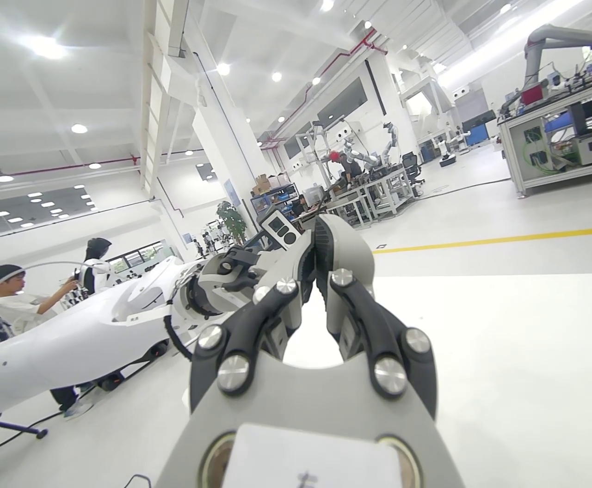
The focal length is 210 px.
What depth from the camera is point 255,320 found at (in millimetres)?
75

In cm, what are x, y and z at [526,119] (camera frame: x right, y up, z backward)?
(240.7, 123.2, -233.2)

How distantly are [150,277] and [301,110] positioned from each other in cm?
837.4

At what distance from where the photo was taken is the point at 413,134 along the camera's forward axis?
639.9cm

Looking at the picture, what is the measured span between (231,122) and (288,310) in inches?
232.44

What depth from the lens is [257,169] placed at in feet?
16.849

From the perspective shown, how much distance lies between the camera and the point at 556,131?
94.05 inches

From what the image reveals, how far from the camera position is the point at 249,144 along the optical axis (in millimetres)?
5113

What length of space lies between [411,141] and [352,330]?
298.67 inches

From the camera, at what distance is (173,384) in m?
1.825

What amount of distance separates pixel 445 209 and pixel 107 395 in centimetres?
476.6

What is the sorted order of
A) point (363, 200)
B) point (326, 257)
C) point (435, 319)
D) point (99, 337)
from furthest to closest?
point (363, 200)
point (435, 319)
point (99, 337)
point (326, 257)

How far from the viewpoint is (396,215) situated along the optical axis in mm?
4042

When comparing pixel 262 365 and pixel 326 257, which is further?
pixel 326 257

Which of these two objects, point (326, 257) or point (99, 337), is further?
point (99, 337)

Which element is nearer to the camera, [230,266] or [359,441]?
[359,441]

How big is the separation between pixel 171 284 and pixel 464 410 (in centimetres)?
42.0

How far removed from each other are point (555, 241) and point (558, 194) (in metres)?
1.152

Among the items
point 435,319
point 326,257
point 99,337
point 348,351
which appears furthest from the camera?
point 435,319

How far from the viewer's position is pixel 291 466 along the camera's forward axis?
0.145ft

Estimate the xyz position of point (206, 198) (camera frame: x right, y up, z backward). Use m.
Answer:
(-3.772, 1.053, -7.253)

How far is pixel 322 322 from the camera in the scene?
0.601m

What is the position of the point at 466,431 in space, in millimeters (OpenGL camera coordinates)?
(194, -259, -261)
